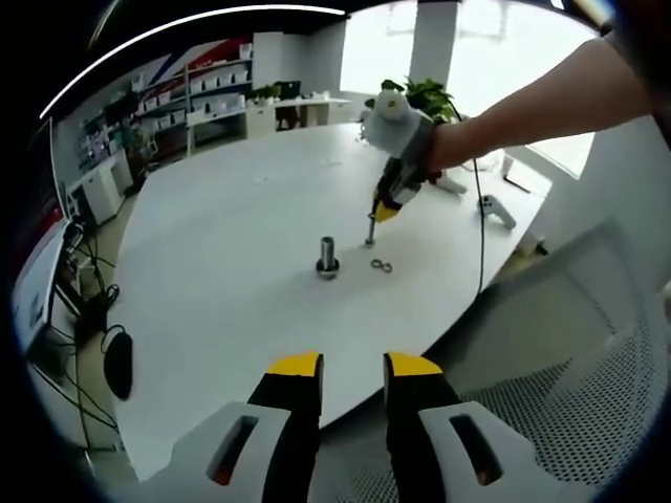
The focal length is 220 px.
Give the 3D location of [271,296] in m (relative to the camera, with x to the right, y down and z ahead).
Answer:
(-0.119, 0.062, 0.319)

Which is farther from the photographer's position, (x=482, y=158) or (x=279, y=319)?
(x=482, y=158)

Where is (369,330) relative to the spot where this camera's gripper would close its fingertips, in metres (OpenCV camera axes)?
(0.030, 0.052, 0.167)

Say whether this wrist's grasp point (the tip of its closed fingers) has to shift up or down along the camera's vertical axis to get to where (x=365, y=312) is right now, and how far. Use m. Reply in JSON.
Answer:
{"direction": "down", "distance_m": 0.032}

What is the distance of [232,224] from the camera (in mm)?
437

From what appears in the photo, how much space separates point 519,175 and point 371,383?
1379 mm

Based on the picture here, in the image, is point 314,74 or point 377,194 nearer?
point 377,194

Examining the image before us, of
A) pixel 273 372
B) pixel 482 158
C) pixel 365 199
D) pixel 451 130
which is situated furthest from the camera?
pixel 482 158

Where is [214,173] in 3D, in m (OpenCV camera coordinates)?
(-0.480, -0.290, 0.646)

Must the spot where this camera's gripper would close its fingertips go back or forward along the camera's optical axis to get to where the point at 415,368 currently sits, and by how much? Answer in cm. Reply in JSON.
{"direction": "back", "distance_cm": 3.7}

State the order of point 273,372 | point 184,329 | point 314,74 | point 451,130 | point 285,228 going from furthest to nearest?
point 314,74, point 285,228, point 184,329, point 451,130, point 273,372

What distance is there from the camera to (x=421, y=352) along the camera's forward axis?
10.59 inches

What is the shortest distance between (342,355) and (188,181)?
2.525 ft

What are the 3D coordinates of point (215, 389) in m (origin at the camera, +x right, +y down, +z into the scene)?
(-0.170, 0.169, 0.206)

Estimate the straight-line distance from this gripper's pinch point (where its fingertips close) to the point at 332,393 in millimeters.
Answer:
152

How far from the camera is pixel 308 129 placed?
1.097m

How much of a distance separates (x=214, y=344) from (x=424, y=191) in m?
0.622

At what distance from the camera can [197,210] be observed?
0.478m

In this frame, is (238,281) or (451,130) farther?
(238,281)

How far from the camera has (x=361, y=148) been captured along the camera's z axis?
0.856m

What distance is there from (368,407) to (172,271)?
1.342 ft

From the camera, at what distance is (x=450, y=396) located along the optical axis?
64mm

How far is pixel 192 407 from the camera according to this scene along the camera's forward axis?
7.05 inches

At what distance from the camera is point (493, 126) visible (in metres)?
0.187

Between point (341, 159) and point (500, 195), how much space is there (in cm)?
61.5

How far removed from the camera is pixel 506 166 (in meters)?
0.925

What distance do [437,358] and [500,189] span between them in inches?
31.17
